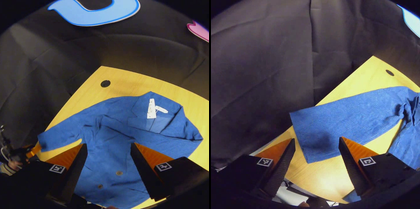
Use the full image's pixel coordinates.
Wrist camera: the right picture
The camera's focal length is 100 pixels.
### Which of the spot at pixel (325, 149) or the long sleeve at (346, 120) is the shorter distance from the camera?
the spot at pixel (325, 149)

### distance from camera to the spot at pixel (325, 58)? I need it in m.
~0.513 m

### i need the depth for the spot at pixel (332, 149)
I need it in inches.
~7.5 in

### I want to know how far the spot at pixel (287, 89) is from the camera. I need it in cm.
~50.7 cm

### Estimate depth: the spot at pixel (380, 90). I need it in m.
~0.296 m

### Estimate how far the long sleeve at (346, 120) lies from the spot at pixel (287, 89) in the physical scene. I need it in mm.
~379 mm

